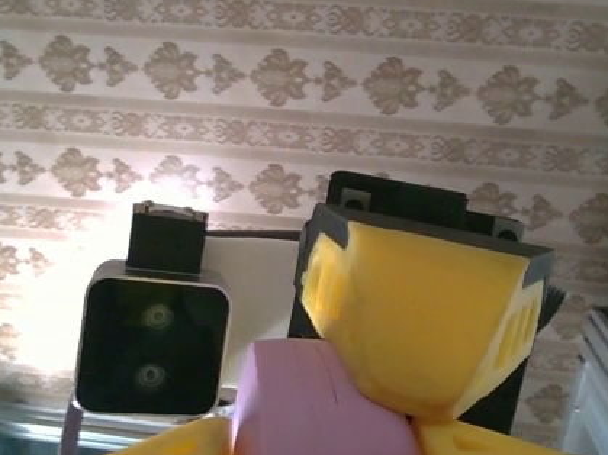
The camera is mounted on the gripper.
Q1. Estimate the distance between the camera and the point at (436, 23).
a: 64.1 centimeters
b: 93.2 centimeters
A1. a

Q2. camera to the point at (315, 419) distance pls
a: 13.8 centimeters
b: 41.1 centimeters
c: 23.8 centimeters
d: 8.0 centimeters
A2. d

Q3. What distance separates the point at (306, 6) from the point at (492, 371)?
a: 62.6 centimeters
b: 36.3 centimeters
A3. a

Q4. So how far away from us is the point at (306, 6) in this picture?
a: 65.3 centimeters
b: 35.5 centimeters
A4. a

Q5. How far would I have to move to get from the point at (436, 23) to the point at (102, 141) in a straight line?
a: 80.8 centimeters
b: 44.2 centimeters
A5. b

